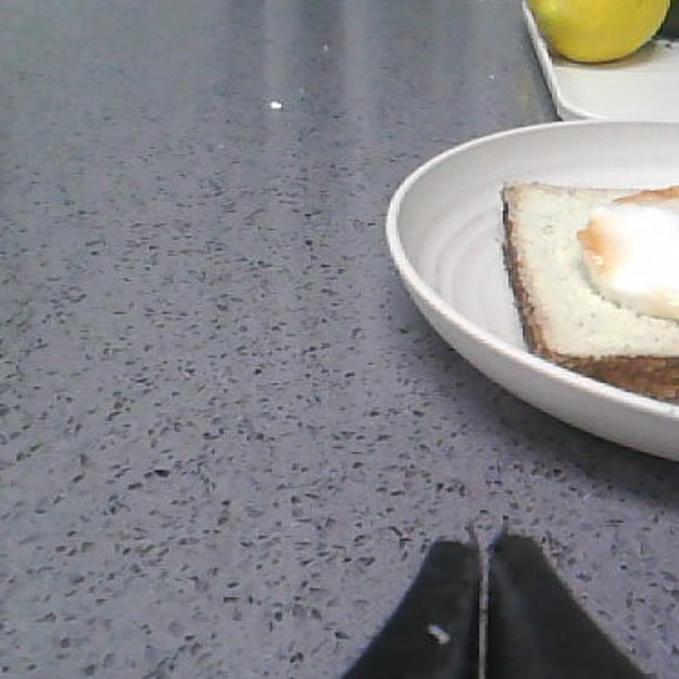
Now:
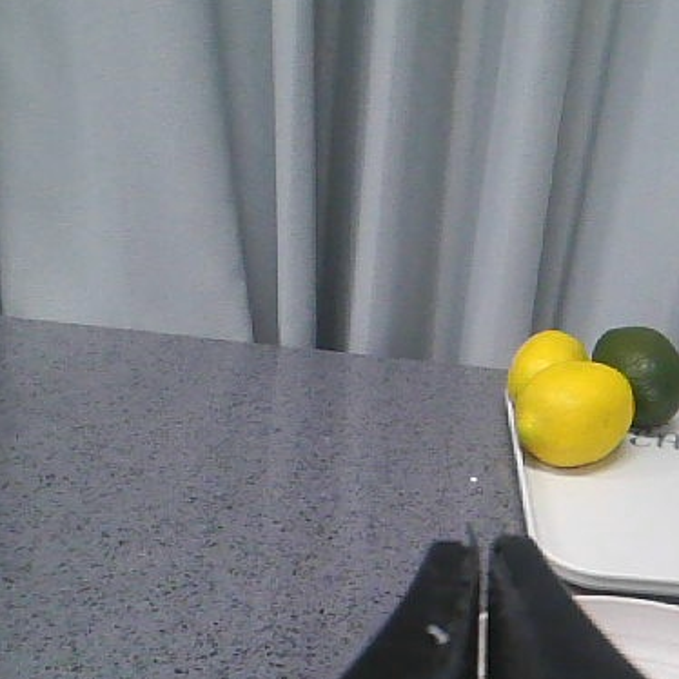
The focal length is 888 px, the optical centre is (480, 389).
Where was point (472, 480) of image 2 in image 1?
[490, 77]
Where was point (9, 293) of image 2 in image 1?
out of view
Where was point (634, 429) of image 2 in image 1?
[668, 34]
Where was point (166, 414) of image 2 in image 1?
[144, 32]
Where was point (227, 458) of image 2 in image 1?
[216, 62]
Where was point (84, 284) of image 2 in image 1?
out of view
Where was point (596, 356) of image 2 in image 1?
out of view
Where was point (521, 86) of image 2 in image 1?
out of view
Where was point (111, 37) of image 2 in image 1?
out of view
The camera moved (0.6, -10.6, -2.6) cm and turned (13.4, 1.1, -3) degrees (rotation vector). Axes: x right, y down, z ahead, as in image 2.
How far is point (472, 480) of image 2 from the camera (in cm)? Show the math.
In image 1: (490, 77)
Lens distortion: small
Without the rotation = (490, 77) rotated by (-13.4, -1.1, 3) degrees = (483, 297)
Shift in y = 297 - 480 = -183 px
Pixels from centre = 297 - 389 = -92 px
Depth = (focal length * move down - pixels from centre * move ahead) / shift = (888 * (-10.6) - (-92) * (-2.6)) / (-183) = (-9412.8 - 239.2) / (-183) = -9652 / (-183) = 52.7 cm
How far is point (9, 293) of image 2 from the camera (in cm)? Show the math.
In image 1: out of view, so can't triangulate
Estimated depth ≈ 70.5 cm
